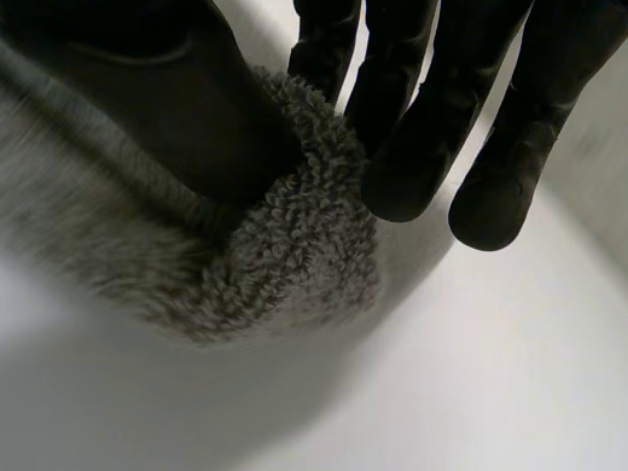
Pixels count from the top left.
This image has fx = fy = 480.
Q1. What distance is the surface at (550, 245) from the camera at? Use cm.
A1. ~49.0 centimetres.

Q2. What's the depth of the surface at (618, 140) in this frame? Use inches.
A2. ~21.1 inches.

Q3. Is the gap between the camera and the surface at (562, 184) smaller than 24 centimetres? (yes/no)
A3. No.

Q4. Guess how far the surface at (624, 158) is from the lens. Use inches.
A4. ~21.0 inches.

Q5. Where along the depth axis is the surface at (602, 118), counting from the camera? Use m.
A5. ~0.543 metres.

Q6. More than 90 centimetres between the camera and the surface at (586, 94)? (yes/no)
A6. No.

